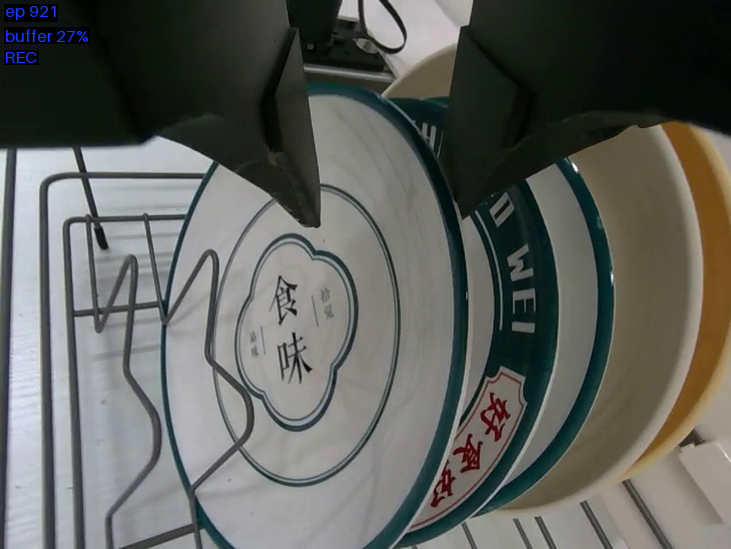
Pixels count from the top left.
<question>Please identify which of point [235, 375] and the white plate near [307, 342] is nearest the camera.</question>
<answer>The white plate near [307, 342]</answer>
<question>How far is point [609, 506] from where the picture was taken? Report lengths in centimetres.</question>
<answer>19.9 cm</answer>
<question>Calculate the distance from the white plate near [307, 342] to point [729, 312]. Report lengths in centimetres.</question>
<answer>13.7 cm</answer>
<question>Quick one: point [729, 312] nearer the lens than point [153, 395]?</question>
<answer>Yes</answer>
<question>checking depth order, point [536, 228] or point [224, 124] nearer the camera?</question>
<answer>Point [224, 124]</answer>
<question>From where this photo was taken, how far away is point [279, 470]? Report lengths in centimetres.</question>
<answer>16.5 cm</answer>
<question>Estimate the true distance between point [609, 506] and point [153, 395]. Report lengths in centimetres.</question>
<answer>22.4 cm</answer>
